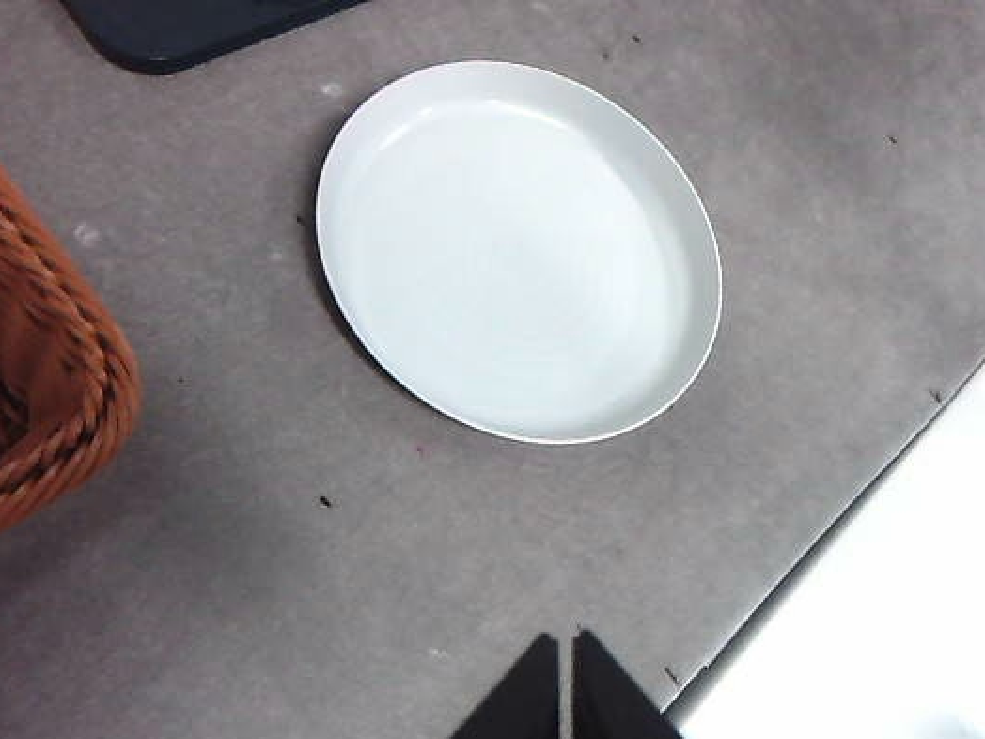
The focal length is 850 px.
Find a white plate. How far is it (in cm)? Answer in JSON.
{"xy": [517, 243], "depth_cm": 39.4}
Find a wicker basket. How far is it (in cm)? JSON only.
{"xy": [46, 377], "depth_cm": 27.3}
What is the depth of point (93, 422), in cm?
25.3
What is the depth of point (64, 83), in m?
0.345
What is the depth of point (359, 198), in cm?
36.7
